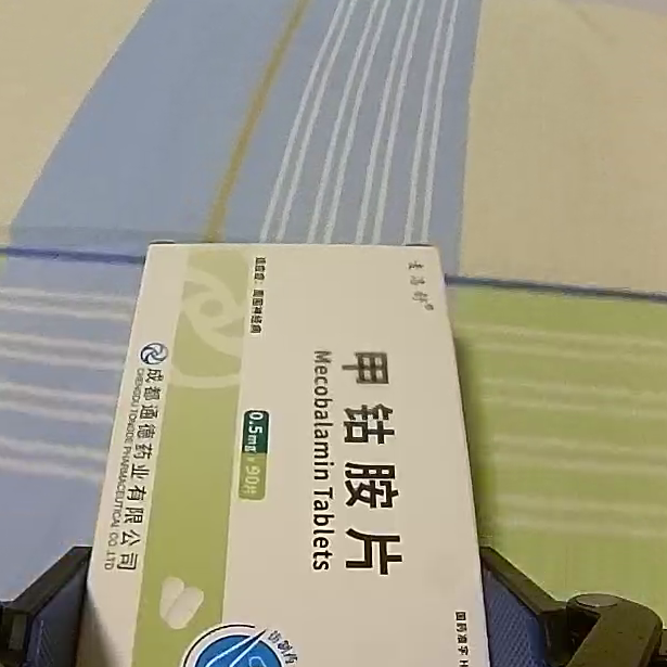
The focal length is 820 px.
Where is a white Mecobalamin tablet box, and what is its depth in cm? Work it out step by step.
Position in the image: (286, 585)
Edge pixels: (99, 513), (473, 515)
Span in the image = √((473 − 99)² + (515 − 513)²) = 374 px
Physical span ≈ 6.3 cm
Depth = focal length × physical span ÷ span in the image = 820 × 6.3 ÷ 374 = 13.8 cm
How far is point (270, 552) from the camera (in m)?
0.130
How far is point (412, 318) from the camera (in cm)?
16.3
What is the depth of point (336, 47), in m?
0.305
